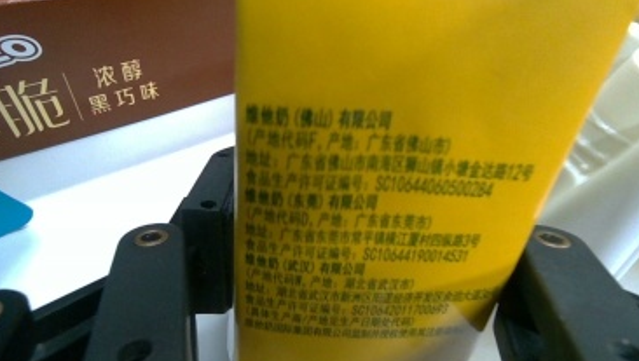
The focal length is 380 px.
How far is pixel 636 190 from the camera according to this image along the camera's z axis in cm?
6.8

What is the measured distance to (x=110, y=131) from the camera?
0.143m

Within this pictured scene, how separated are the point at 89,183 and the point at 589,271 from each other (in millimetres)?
140

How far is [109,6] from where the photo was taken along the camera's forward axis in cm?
11.1

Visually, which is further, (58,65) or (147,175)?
(147,175)

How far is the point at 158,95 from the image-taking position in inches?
5.67

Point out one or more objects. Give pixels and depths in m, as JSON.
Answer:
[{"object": "brown box", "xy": [82, 79], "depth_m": 0.122}]

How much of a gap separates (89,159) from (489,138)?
136 mm

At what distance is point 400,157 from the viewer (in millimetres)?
45

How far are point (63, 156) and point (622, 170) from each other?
16.0cm

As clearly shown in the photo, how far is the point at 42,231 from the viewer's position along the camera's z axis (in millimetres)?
114

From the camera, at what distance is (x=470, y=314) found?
6.3cm

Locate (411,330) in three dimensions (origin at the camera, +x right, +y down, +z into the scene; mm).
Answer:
(15, 24, 62)

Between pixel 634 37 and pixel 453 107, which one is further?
pixel 634 37

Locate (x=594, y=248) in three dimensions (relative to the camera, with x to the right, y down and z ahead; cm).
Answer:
(5.4, 1.3, 7.6)

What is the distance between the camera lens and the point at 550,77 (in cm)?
4.2

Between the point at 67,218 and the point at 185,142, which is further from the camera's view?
the point at 185,142

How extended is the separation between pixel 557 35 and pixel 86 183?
13.8 cm
